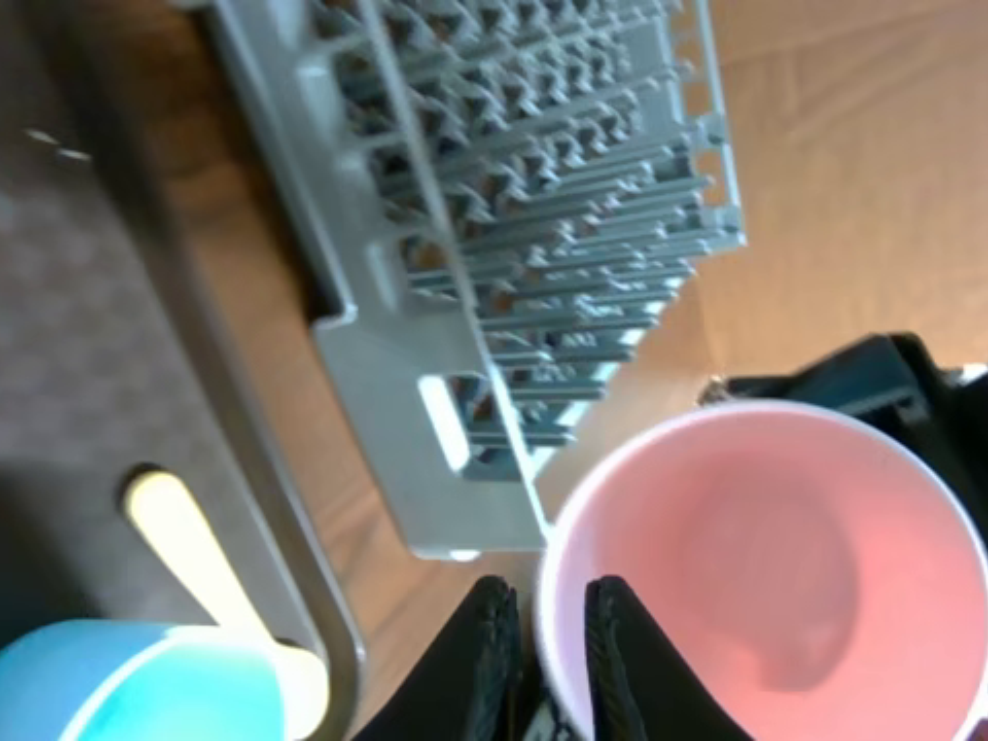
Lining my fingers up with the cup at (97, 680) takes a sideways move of 12 centimetres left.
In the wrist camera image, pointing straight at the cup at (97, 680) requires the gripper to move down.
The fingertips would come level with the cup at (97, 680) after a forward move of 6 centimetres.
